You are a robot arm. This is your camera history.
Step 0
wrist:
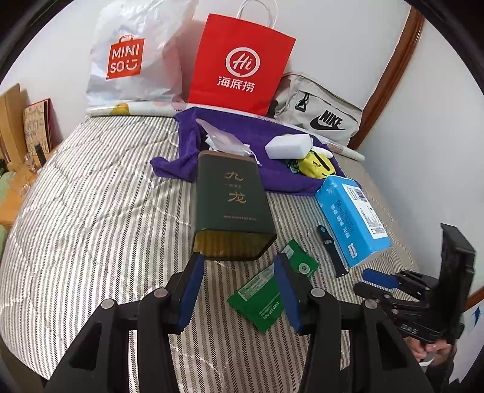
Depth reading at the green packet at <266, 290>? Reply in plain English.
It's about 19.4 cm away.

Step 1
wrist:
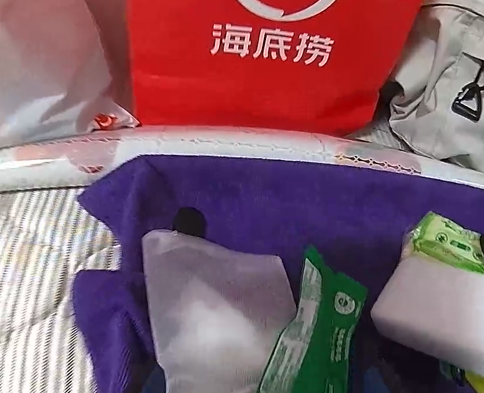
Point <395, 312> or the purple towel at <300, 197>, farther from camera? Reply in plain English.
That's the purple towel at <300, 197>.

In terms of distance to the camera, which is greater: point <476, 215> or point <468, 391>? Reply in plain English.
Point <476, 215>.

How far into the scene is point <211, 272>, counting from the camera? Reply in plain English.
I'd estimate 19.3 cm.

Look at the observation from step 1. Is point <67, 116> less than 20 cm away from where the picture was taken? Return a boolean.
false

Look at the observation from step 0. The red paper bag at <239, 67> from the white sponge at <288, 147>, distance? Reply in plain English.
Roughly 25.9 cm.

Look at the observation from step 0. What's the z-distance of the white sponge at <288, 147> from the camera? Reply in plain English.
It's about 31.6 cm away.

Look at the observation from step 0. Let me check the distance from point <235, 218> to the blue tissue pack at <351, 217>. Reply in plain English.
Somewhere around 19.4 cm.

